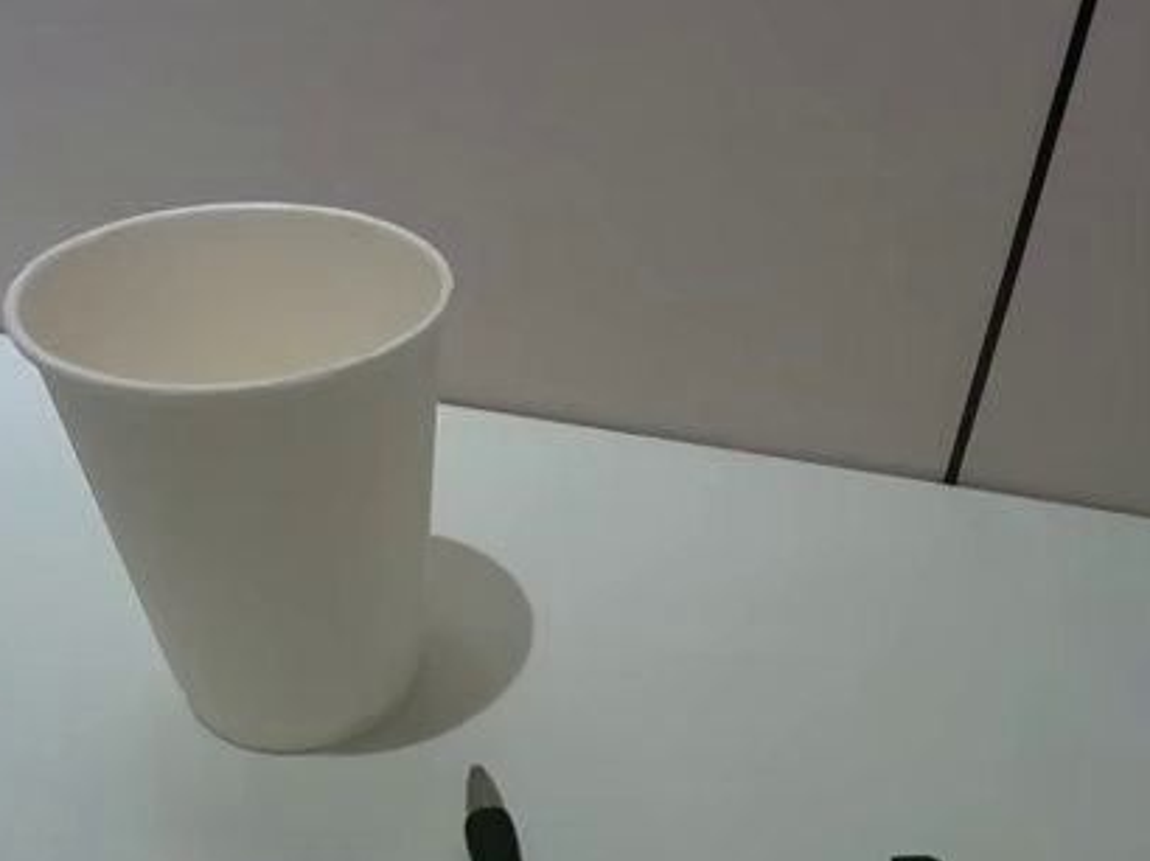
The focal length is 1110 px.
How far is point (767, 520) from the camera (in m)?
0.378
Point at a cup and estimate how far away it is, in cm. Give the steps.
Location: (234, 354)
Edge pixels: (183, 209), (412, 681)
Size in the image = √((412 − 183)² + (681 − 209)²) = 525 px
Physical size ≈ 13.2 cm
Depth = focal length × physical size / size in the image = 1110 × 13.2 / 525 = 27.9 cm
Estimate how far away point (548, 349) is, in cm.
39.9
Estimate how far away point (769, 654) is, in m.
0.329
